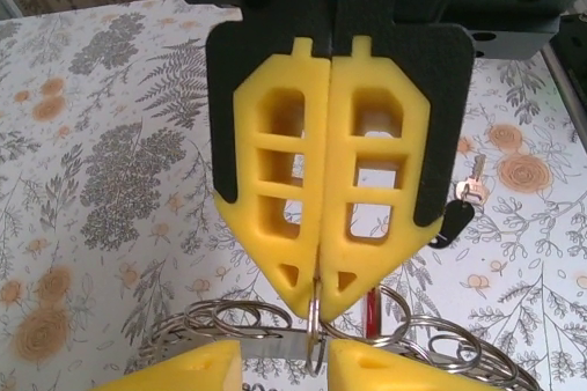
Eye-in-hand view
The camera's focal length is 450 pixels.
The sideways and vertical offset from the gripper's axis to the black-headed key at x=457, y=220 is 136 mm to the right and 95 mm down.
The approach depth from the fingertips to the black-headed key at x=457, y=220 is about 231 mm.
